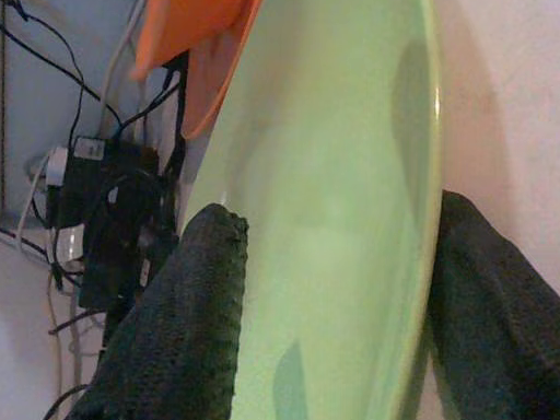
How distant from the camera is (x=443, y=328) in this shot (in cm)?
7.7

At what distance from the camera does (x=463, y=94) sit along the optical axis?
0.099m

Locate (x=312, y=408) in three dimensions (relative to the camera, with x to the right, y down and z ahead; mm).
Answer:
(10, 59, 132)

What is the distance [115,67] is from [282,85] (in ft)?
1.288

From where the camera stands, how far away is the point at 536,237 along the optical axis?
0.251 ft

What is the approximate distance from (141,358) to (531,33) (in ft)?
0.312

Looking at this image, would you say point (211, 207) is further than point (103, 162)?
No

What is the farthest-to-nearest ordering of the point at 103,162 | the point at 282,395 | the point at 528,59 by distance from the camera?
the point at 103,162, the point at 282,395, the point at 528,59

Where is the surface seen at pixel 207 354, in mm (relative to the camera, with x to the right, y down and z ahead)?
(-11, 21, 66)

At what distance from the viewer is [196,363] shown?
2.49 inches

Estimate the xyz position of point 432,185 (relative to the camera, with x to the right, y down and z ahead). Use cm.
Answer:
(3.1, -0.5, 8.7)

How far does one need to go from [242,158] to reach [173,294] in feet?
0.559

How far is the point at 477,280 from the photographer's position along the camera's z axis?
7.1 cm

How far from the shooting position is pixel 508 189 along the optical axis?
0.084m

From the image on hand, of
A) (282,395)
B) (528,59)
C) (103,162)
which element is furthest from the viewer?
(103,162)

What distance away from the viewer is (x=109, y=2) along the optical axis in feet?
1.537

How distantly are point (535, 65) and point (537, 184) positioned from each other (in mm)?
26

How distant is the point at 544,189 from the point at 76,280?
1.885 feet

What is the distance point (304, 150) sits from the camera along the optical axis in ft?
0.566

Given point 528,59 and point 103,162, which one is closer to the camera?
point 528,59

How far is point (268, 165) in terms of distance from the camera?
8.01 inches

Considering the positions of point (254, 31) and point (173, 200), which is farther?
point (173, 200)

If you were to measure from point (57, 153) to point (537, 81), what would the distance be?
1.830 feet
